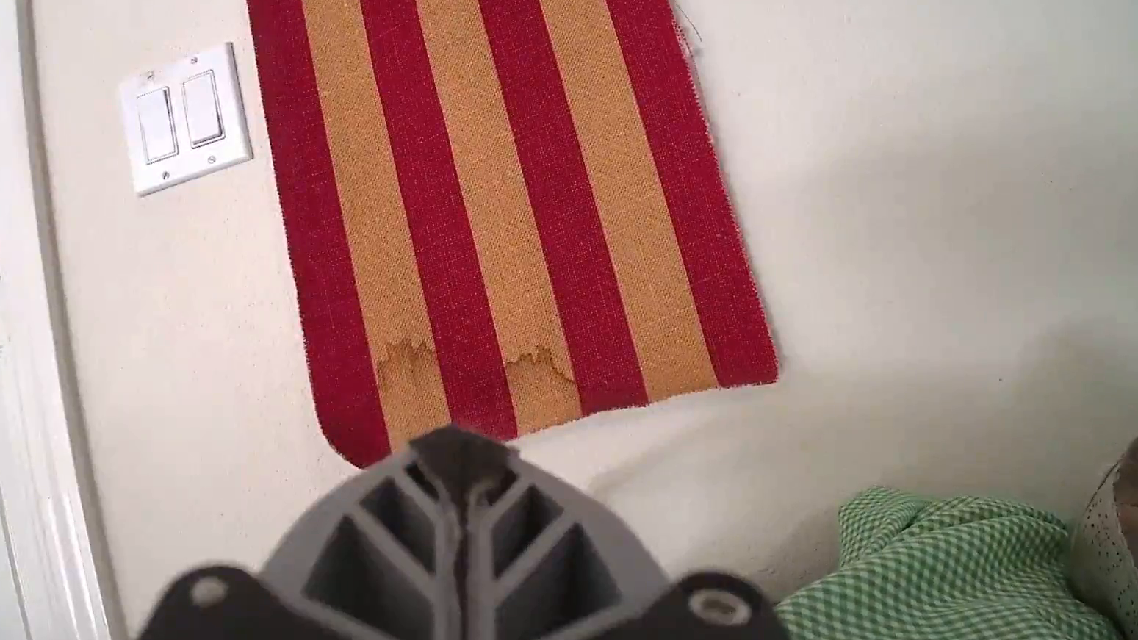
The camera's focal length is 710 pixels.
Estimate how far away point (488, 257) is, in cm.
55.5
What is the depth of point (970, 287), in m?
0.49
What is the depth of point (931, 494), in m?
0.47
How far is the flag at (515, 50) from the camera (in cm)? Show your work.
Physical size ≈ 34.2 cm
Endpoints: (267, 126), (669, 4)
Size in pixels = sqrt((669 - 267)^2 + (126 - 4)^2) = 420 px
Distance = focal length * physical size / size in pixels = 710 * 34.2 / 420 = 57.8 cm
